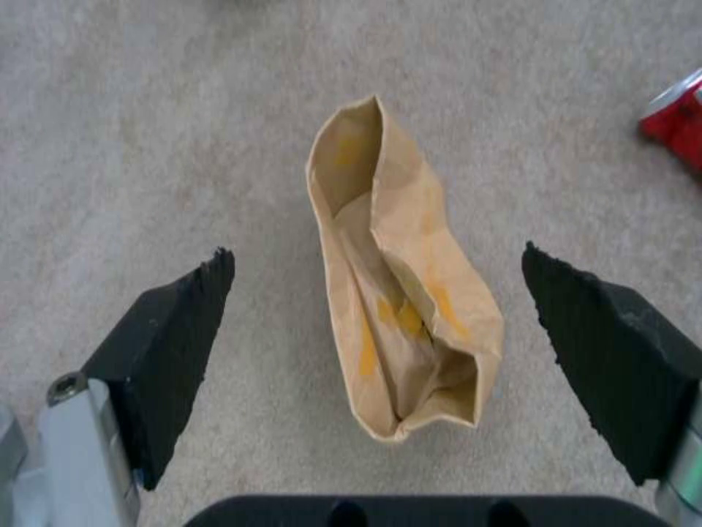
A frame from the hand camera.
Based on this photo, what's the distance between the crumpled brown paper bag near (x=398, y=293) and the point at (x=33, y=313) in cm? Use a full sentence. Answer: As the crow flies, the crumpled brown paper bag near (x=398, y=293) to the point at (x=33, y=313) is 31.1 cm.
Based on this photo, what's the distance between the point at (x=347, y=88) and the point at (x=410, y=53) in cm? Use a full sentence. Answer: As the crow flies, the point at (x=347, y=88) to the point at (x=410, y=53) is 6.7 cm.
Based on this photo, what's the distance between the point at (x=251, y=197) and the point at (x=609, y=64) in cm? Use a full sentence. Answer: As the crow flies, the point at (x=251, y=197) to the point at (x=609, y=64) is 33.9 cm.
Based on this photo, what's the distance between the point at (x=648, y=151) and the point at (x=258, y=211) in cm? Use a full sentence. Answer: As the crow flies, the point at (x=648, y=151) to the point at (x=258, y=211) is 33.7 cm.
